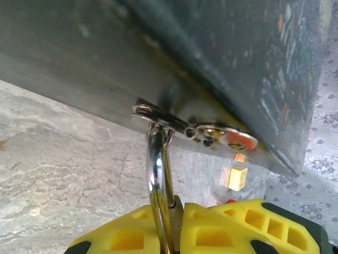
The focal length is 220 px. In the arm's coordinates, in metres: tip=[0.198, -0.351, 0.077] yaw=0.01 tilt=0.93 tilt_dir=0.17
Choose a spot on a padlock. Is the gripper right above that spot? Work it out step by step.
Padlock: at (158, 168)
Spot straight below the gripper: (86, 175)
Gap right in the image ≈ -0.016 m, after correcting for the viewing angle (in raw pixels, the point is right of the landing spot)
Gap up in the image ≈ 0.031 m
Image right, in the arm's axes = (cos(yaw), sin(yaw)) = (cos(0.01), sin(0.01)) = (1.000, 0.010)
Image up, in the arm's axes = (-sin(yaw), cos(yaw)) = (-0.010, 1.000)
Move = gap right · image right + gap up · image up = -0.016 · (1.000, 0.010) + 0.031 · (-0.010, 1.000) = (-0.016, 0.031) m
New position = tip + move = (0.198, -0.351) + (-0.016, 0.031) = (0.182, -0.320) m
Length of the move = √((-0.016)² + 0.031²) = 0.035 m
Lined up (within 0.02 m)? 0.035 ≥ 0.02, so no
